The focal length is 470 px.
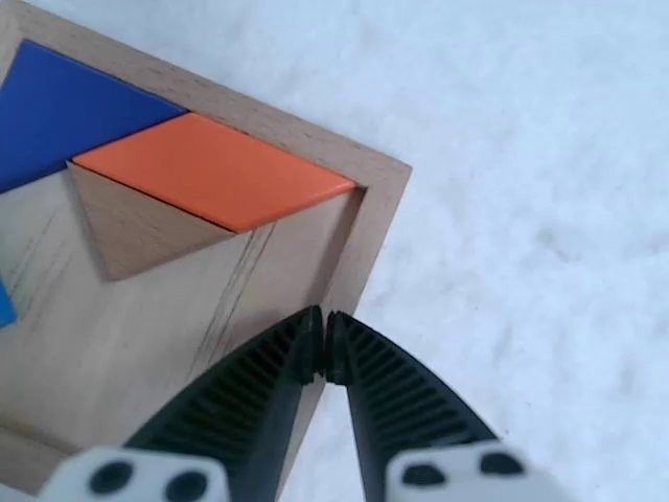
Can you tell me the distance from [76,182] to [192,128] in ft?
0.112

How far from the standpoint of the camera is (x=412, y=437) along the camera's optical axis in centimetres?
8.2

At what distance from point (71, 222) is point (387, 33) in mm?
102

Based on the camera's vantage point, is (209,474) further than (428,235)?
No

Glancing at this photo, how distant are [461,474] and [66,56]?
0.135 m

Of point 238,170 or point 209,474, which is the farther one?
point 238,170

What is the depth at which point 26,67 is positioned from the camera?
124 mm

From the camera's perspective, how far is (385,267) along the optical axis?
13.2 cm

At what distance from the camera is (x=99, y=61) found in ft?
0.409

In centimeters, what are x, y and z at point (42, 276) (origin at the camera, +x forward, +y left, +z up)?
(12.8, 8.2, -0.7)

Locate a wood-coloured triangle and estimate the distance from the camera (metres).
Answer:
[130,225], 0.125 metres

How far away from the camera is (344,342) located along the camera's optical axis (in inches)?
4.33

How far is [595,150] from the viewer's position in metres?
0.134

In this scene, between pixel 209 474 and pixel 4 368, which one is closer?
pixel 209 474

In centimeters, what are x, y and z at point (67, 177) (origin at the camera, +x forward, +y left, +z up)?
(12.9, 7.5, 2.0)

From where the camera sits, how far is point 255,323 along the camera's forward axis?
0.426 feet

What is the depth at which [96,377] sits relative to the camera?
128 millimetres

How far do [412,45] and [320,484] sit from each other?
126 millimetres
